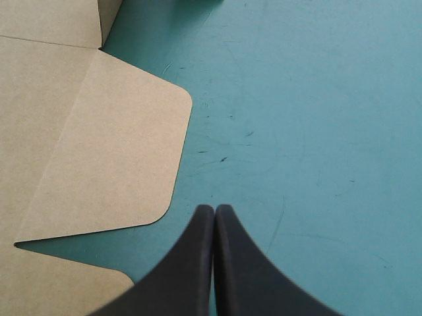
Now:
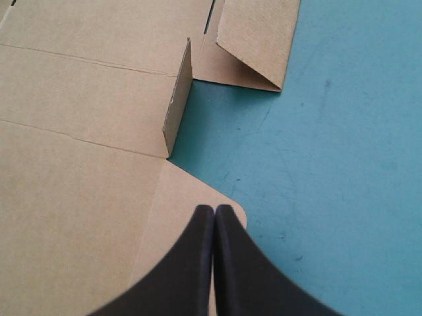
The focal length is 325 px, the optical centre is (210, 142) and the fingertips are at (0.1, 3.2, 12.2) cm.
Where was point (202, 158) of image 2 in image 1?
[140, 49]
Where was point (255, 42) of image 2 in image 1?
out of view
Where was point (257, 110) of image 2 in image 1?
[200, 9]
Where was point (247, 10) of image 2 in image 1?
out of view
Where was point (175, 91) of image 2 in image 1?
out of view
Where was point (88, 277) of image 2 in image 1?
out of view
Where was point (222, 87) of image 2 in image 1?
out of view
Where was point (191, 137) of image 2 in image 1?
[128, 30]
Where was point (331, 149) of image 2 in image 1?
[277, 40]
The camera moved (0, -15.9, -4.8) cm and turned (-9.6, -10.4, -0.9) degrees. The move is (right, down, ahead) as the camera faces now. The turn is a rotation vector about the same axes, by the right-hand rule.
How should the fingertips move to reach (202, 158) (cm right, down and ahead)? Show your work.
Match in image 1: (140, 49)
Lens distortion: small
Without the rotation = (140, 49) rotated by (9.6, 10.4, 0.9) degrees = (200, -11)
Disparity in y = -11 − 158 = -169 px
Pixels from centre = -11 − 142 = -153 px
Depth = (focal length × move down − pixels from centre × move ahead) / disparity = (325 × (-15.9) − (-153) × (-4.8)) / (-169) = (-5167.5 − 734.4) / (-169) = -5901.9 / (-169) = 34.9 cm
Right of the camera = (x − centre x) × depth / focal length = (202 − 210) × 34.9 / 325 = -0.9 cm
Down from the camera = (y − centre y) × depth / focal length = (158 − 142) × 34.9 / 325 = 1.7 cm
Offset = (right, down, depth) − fingertips = (-0.9, 1.7, 34.9) − (0.1, 3.2, 12.2) = (-1.0, -1.5, 22.7) cm
Would closing now pinch that exact spot? no
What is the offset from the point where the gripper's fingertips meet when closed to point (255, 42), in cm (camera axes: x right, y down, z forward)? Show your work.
Match in image 1: out of view, so can't triangulate
Estimated depth ≈ 33.5 cm
Right of the camera = (x − centre x) × depth / focal length = (255 − 210) × 33.5 / 325 = 4.6 cm
Down from the camera = (y − centre y) × depth / focal length = (42 − 142) × 33.5 / 325 = -10.3 cm
Offset = (right, down, depth) − fingertips = (4.6, -10.3, 33.5) − (0.1, 3.2, 12.2) = (4.5, -13.5, 21.3) cm
Would closing now pinch that exact spot? no
